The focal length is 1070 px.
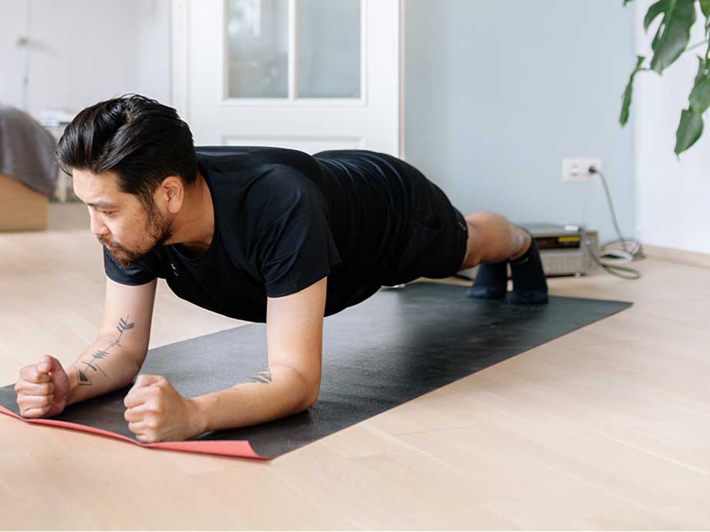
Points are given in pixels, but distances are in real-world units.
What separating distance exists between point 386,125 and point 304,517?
8.15 feet

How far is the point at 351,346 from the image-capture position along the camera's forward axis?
2559mm

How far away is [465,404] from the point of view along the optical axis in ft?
6.67

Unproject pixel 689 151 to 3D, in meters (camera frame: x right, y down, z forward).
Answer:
(1.26, -0.43, 4.18)

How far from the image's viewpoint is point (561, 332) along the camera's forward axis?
277 centimetres

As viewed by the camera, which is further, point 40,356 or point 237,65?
point 237,65

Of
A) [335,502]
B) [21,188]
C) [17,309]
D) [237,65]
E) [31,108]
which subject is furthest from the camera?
[31,108]

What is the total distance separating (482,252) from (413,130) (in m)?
1.41

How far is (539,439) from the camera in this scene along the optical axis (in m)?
1.80

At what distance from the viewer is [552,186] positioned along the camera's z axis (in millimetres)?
4339

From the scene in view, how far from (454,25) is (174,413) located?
2.83m

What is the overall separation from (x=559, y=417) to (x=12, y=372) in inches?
44.1

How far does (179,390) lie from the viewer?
6.77ft

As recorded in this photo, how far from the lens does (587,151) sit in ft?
14.3

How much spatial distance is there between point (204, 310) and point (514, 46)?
1817 mm

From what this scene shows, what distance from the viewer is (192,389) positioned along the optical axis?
2.07 m

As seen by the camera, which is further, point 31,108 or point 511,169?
point 31,108

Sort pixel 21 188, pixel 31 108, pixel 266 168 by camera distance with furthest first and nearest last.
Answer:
pixel 31 108 → pixel 21 188 → pixel 266 168

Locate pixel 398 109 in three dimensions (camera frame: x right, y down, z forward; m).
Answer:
(0.15, -0.54, 3.71)

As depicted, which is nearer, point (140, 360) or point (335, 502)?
point (335, 502)

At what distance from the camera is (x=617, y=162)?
443 cm

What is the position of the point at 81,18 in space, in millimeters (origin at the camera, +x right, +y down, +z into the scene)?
(-1953, -1770, 7538)

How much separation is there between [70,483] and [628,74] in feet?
11.1
